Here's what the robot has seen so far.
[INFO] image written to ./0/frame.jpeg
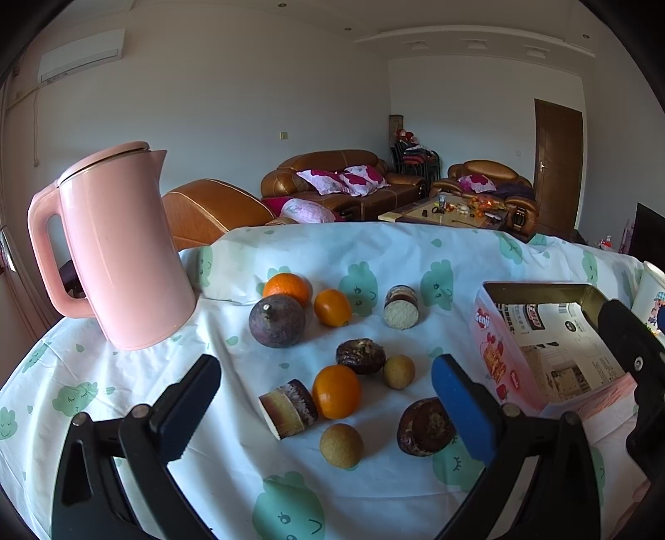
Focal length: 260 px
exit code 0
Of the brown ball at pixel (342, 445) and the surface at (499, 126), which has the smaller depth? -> the brown ball at pixel (342, 445)
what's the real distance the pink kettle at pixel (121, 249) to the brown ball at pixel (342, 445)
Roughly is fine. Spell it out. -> twenty-six centimetres
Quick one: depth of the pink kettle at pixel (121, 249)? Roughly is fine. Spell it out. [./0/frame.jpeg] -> nineteen centimetres
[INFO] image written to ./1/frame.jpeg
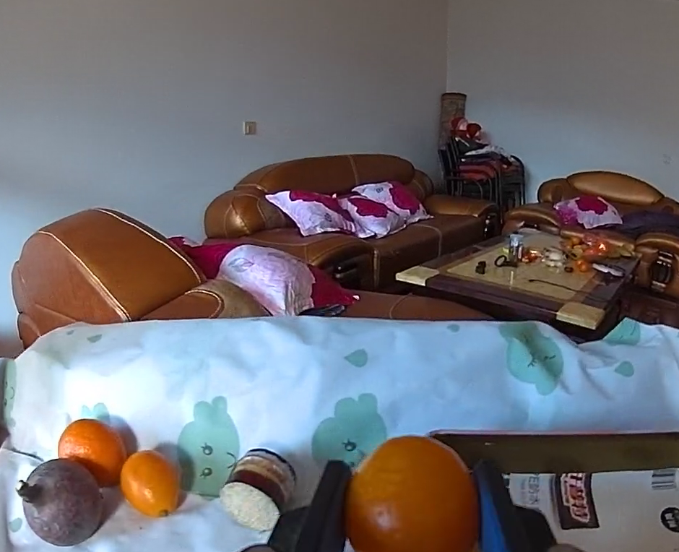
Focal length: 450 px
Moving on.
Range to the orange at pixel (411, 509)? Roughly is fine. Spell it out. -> nine centimetres
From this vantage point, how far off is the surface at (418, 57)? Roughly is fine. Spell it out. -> four hundred two centimetres
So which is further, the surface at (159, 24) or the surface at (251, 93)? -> the surface at (251, 93)
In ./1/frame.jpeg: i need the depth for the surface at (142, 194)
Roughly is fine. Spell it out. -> two hundred thirty-one centimetres
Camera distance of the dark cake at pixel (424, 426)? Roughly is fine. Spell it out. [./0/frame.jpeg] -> twelve centimetres
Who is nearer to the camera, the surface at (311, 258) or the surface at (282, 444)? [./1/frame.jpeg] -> the surface at (282, 444)
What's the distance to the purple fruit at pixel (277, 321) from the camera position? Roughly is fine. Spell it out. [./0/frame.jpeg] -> twenty-one centimetres
